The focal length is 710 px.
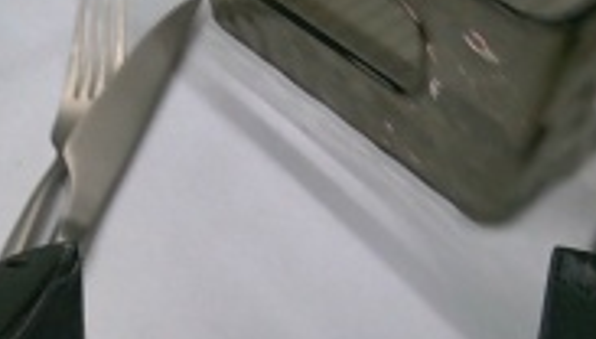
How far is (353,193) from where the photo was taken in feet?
0.755

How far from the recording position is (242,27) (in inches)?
10.83

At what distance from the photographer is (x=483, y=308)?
200mm

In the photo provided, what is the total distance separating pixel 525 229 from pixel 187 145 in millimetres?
115

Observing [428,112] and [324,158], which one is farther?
[324,158]

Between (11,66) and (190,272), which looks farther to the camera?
(11,66)

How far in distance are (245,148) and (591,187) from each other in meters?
0.111

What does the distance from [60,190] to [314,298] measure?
9.8cm

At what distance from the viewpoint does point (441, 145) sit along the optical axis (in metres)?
0.212

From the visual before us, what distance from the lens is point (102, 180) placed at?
23.4 centimetres

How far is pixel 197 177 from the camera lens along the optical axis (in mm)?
239

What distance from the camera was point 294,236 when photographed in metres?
0.221

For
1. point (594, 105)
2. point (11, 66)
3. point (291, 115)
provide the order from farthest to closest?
point (11, 66) > point (291, 115) > point (594, 105)

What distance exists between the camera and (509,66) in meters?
0.176

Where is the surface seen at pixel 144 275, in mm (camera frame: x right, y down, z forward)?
(-48, 33, 215)

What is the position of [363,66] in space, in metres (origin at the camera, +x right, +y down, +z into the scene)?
(0.019, -0.031, 0.223)

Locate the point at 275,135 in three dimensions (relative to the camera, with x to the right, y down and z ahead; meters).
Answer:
(-0.008, -0.012, 0.250)

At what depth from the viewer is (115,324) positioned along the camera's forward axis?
0.669 ft

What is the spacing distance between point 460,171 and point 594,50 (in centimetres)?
5.0

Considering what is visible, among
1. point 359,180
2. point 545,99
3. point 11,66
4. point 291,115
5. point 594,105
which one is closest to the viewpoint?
point 545,99

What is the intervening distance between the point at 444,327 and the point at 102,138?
13.0 centimetres

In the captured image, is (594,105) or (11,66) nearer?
(594,105)

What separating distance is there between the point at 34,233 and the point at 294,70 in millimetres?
107
